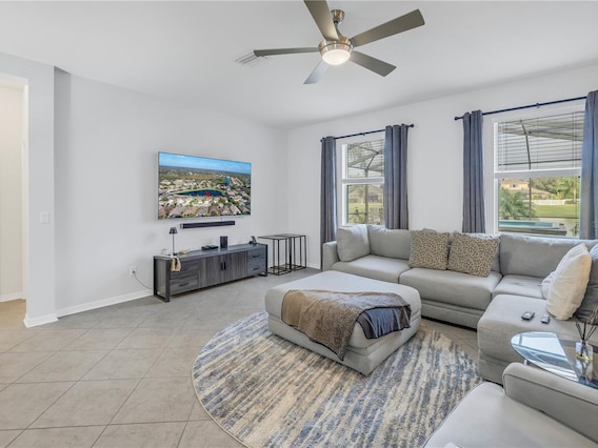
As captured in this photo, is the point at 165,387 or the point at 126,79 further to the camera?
the point at 126,79

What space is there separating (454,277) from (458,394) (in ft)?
4.94

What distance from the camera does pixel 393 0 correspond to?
2.18m

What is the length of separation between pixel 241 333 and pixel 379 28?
110 inches

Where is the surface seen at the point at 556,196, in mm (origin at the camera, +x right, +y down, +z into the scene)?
(3077, -332, 3676)

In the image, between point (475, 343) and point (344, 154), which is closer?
point (475, 343)

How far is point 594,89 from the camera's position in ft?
10.8

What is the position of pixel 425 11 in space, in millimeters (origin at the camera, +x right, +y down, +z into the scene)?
(969, -1631, 2333)

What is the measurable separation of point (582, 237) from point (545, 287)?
1.23 m

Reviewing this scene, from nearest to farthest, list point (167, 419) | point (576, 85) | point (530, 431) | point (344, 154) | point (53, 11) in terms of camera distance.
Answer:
point (530, 431) < point (167, 419) < point (53, 11) < point (576, 85) < point (344, 154)

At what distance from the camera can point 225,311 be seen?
355cm

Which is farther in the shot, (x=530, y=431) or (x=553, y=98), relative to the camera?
(x=553, y=98)

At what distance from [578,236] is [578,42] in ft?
6.51

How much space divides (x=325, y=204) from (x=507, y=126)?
280cm

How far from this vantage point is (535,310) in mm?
2296

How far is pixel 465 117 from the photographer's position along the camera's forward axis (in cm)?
398

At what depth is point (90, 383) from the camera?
7.03 ft

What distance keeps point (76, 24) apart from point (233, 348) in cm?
301

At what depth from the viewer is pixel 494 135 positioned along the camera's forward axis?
12.9 ft

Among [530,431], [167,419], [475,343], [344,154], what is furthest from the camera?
[344,154]

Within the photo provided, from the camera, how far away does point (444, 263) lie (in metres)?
3.60

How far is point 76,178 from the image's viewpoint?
3.50m

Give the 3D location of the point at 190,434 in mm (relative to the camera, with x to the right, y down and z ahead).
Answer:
(-610, 1180, 1677)
